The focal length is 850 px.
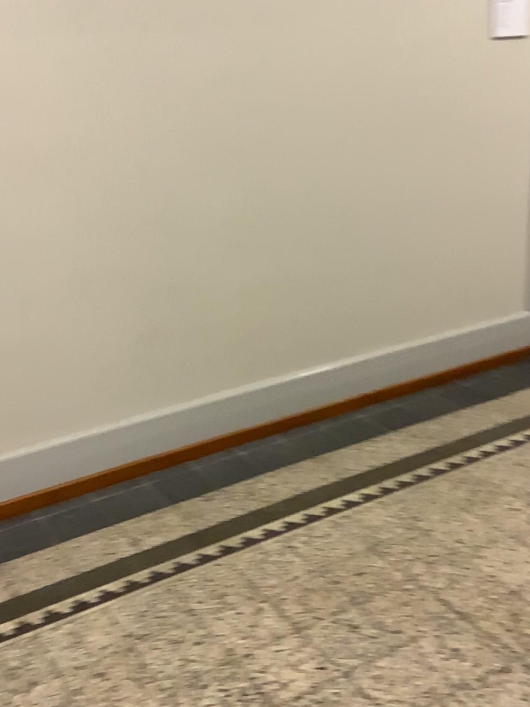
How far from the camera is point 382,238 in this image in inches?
144

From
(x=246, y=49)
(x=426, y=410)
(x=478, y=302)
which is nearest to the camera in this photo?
(x=246, y=49)

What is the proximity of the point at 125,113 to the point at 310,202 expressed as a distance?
0.87 metres

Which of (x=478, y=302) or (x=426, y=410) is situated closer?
(x=426, y=410)

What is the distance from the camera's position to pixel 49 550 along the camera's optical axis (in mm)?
2749

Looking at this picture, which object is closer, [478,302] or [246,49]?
[246,49]

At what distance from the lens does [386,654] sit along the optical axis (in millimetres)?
2246

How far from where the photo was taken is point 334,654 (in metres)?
2.25

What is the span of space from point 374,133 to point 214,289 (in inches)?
37.6

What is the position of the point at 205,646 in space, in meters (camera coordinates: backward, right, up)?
(-2.30, -0.16, -0.78)

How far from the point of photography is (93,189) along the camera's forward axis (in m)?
2.89

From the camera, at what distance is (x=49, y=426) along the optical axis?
3.04 meters

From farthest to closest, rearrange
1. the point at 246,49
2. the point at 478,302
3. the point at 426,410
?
1. the point at 478,302
2. the point at 426,410
3. the point at 246,49

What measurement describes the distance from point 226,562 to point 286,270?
4.14ft

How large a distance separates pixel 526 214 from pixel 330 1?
57.2 inches

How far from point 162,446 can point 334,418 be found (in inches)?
30.1

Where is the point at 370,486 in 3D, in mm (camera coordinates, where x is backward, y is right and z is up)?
(-3068, 376, -473)

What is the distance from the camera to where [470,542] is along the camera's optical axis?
271 cm

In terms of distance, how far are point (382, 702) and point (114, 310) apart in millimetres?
1622

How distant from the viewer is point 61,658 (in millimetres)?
2276

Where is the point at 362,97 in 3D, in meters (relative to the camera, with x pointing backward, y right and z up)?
(-3.40, 0.40, 1.04)

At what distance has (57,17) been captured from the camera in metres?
2.67
